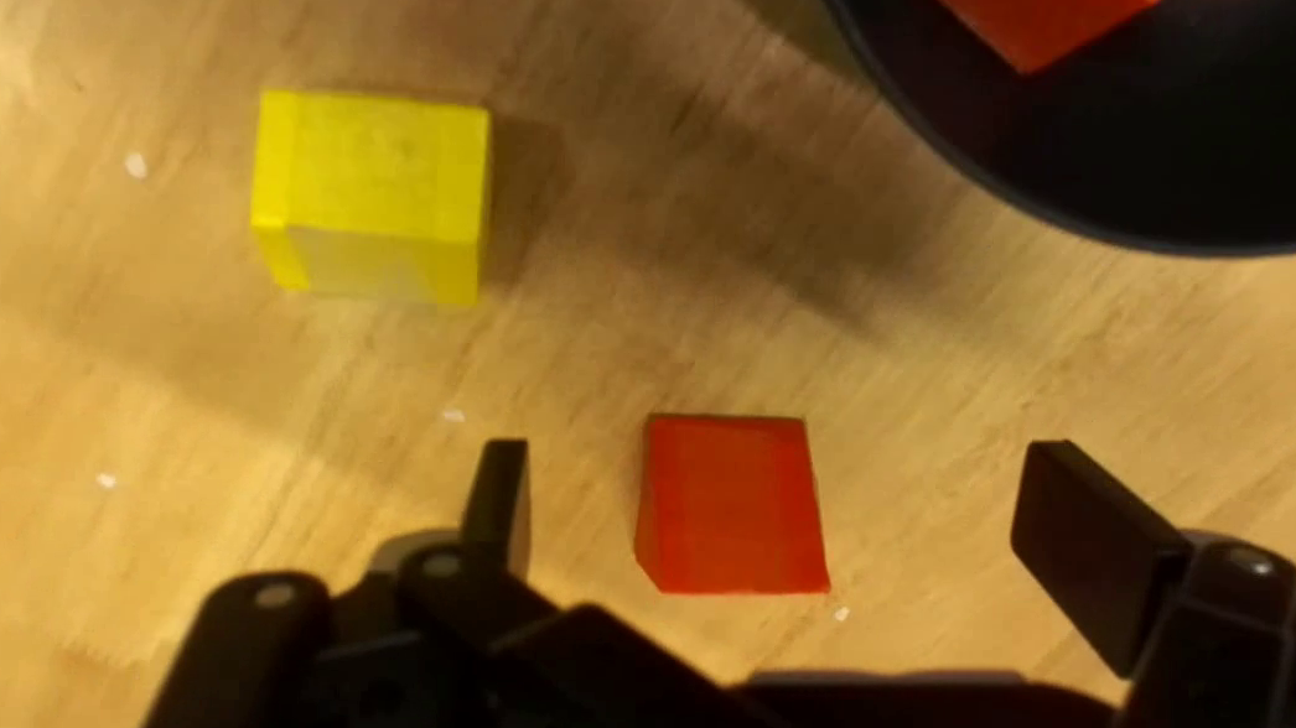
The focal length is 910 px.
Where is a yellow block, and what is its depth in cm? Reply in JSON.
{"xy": [374, 183], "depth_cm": 16.2}
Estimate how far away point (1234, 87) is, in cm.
18.1
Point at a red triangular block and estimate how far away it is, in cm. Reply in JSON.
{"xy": [732, 515], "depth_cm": 21.3}
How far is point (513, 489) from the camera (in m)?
0.135
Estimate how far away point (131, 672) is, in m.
0.259
